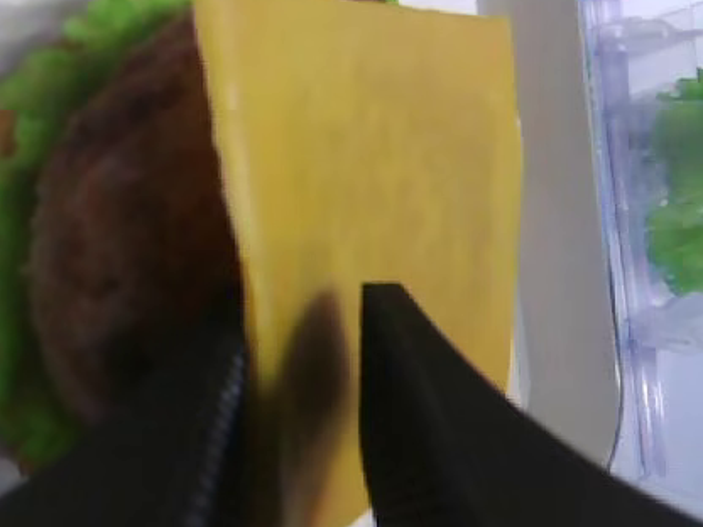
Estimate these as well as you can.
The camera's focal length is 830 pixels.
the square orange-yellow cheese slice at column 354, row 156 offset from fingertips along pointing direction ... 11 millimetres
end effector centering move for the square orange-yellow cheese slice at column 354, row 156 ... 6 millimetres to the right, then 25 millimetres up
